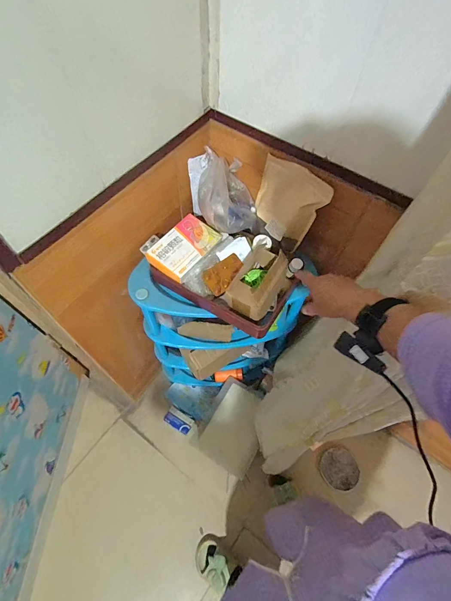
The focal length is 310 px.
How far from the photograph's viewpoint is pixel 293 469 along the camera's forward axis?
3.843 feet

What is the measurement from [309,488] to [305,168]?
108.9 centimetres

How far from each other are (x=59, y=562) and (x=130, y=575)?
0.780 feet

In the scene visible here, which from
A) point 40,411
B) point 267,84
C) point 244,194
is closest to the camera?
point 267,84

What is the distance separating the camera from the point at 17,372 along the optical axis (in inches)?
33.46

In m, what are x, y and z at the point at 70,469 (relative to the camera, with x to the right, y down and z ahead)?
(-0.573, 0.623, 1.160)

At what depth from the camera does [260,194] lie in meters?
0.756

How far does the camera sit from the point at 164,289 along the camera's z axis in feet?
2.477

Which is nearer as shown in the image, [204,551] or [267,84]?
[267,84]

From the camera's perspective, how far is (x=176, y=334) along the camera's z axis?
0.902m

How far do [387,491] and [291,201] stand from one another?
1.038 meters

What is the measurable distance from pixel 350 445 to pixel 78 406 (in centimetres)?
104.3

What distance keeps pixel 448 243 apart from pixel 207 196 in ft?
1.520

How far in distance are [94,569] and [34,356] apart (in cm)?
74.4

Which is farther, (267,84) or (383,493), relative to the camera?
(383,493)

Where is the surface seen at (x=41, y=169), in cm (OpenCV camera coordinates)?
(-28.9, -20.6, 49.6)

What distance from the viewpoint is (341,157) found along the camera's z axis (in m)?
1.017

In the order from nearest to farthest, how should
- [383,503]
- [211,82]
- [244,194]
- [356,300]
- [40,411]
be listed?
[356,300] → [211,82] → [244,194] → [40,411] → [383,503]

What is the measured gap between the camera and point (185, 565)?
1.041 meters

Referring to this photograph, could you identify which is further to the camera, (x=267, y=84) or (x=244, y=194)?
(x=244, y=194)

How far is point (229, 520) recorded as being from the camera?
1.090 meters

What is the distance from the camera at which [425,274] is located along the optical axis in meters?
0.380

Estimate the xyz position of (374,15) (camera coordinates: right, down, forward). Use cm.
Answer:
(21.4, -40.9, 45.1)
